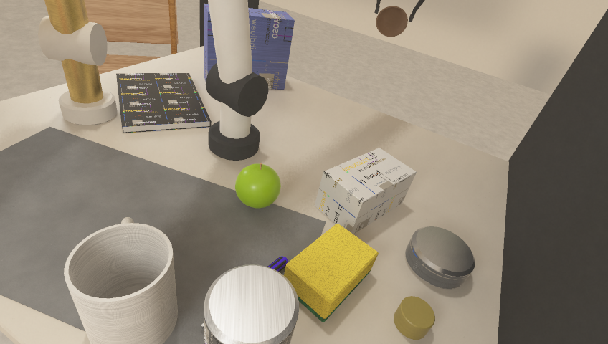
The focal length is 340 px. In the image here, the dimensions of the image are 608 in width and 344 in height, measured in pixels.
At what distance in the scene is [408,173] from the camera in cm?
52.8

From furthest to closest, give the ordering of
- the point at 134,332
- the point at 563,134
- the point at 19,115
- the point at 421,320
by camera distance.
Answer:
the point at 19,115 → the point at 563,134 → the point at 421,320 → the point at 134,332

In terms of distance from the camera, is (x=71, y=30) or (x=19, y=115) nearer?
(x=71, y=30)

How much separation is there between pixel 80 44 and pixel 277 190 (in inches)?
14.69

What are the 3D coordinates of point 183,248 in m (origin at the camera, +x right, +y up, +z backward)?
(-0.150, -0.095, -0.428)

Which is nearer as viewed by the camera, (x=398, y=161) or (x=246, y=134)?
(x=398, y=161)

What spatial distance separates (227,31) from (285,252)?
0.995ft

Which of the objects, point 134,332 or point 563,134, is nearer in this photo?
point 134,332

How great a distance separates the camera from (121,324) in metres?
0.28

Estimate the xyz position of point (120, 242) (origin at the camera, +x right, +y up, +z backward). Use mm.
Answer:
(-176, -67, -329)

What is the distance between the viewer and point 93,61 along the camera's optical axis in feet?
1.78

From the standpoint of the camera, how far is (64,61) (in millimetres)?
543

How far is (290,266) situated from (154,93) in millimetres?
502

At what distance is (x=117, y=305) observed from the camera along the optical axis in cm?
26.6

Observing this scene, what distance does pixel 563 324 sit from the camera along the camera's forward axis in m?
0.29

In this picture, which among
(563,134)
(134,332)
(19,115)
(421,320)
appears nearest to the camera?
(134,332)

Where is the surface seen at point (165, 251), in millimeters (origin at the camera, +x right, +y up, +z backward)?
(-132, -76, -327)

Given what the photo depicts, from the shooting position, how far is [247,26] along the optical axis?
474 millimetres

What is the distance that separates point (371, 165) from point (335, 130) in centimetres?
22.9

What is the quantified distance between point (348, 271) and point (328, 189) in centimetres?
13.8

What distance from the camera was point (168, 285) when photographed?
0.992 ft

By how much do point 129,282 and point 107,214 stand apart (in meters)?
0.12

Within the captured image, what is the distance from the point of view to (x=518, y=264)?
1.475 ft
